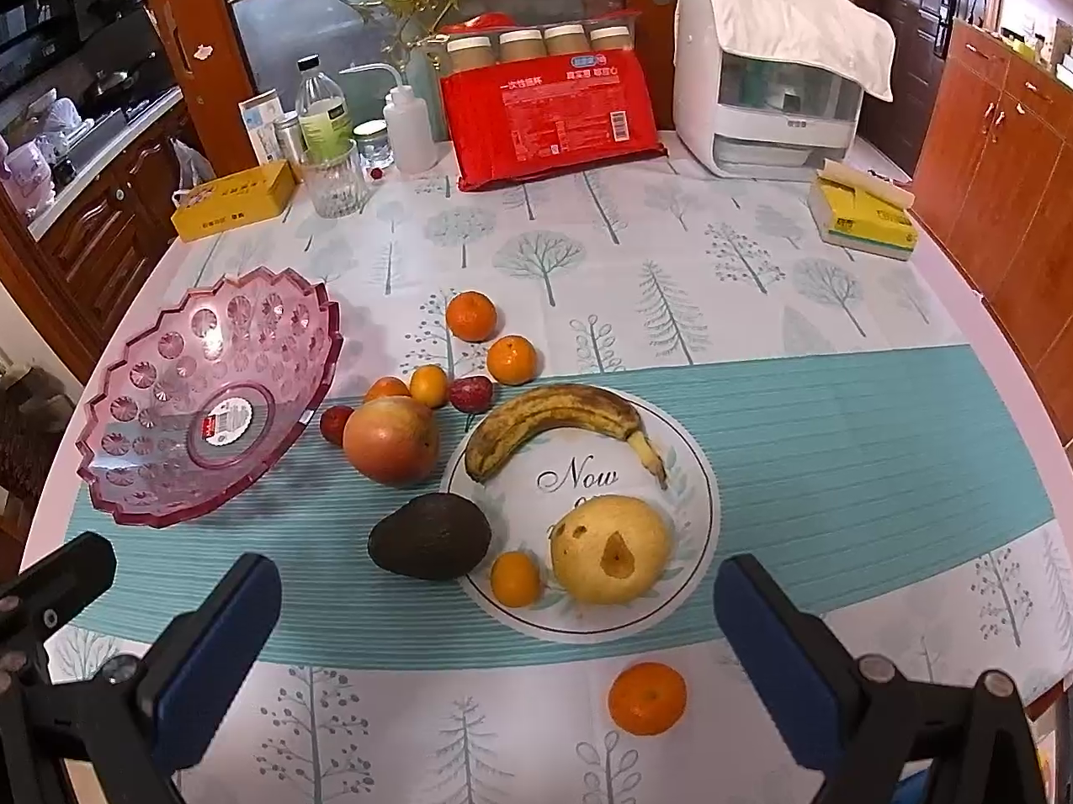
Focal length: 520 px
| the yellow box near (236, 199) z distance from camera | 62.6 centimetres |
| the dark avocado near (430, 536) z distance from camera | 30.6 centimetres |
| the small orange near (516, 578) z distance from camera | 30.5 centimetres |
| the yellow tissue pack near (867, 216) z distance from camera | 47.2 centimetres |
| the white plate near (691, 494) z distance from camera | 35.3 centimetres |
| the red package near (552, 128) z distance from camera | 57.7 centimetres |
